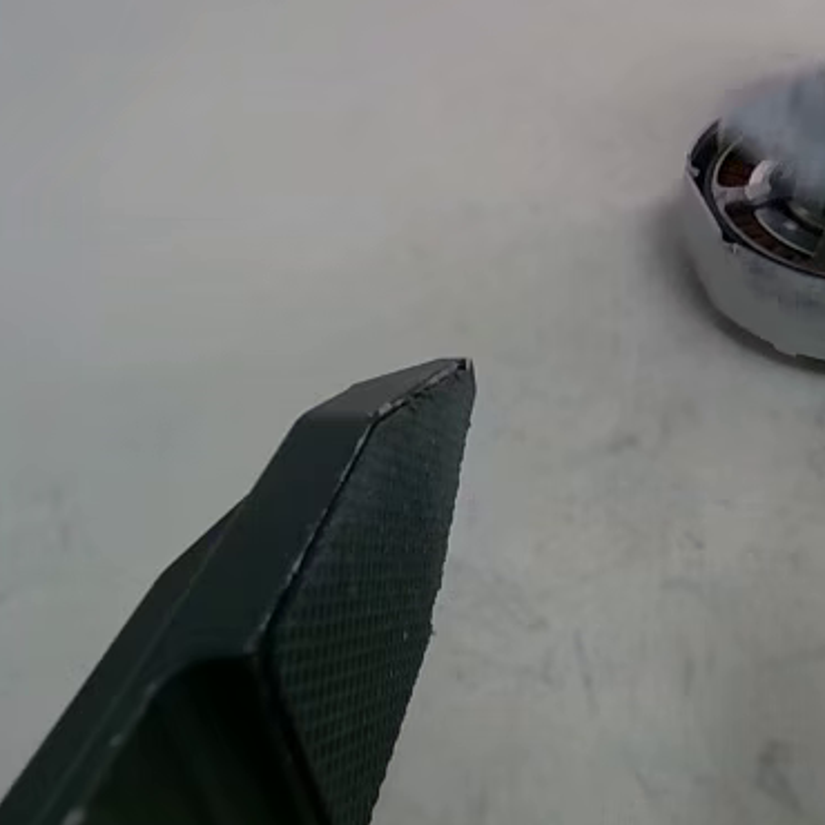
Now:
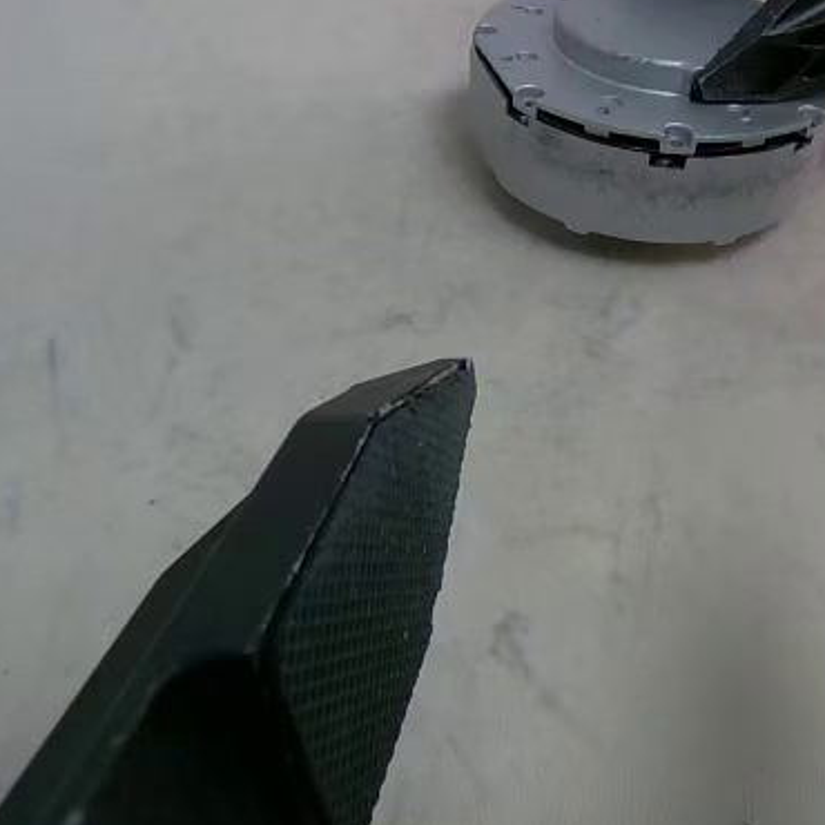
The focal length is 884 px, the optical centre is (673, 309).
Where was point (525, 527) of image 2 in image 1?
[772, 650]
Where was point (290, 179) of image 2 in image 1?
[511, 304]
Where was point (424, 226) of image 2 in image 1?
[638, 343]
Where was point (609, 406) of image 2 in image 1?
out of view
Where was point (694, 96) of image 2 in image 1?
moved
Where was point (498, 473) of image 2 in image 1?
[739, 595]
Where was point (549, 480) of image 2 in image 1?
[789, 601]
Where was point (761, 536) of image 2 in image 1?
out of view
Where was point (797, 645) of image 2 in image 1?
out of view
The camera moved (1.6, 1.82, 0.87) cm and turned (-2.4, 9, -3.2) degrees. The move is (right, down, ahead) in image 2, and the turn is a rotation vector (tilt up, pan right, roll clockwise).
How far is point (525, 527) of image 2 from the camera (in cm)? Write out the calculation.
Same point in image 1: (772, 650)
Lens distortion: small
Corrected for the turn = (772, 650) rotated by (2.4, -9, 3.2) degrees = (615, 608)
Parallax in x = 615 − 525 = 90 px
Pixels from centre = 615 − 673 = -58 px
Depth = (focal length × move right − pixels from centre × move ahead) / parallax = (884 × 1.6 − (-58) × 0.87) / 90 = (1414.4 − (-50.46)) / 90 = 1464.86 / 90 = 16.3 cm
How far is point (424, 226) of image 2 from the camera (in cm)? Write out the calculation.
Same point in image 1: (638, 343)
Lens distortion: small
Corrected for the turn = (638, 343) rotated by (2.4, -9, 3.2) degrees = (496, 300)
Parallax in y = 300 − 226 = 74 px
Pixels from centre = 300 − 309 = -9 px
Depth = (focal length × move down − pixels from centre × move ahead) / parallax = (884 × 1.82 − (-9) × 0.87) / 74 = (1608.88 − (-7.83)) / 74 = 1616.71 / 74 = 21.8 cm
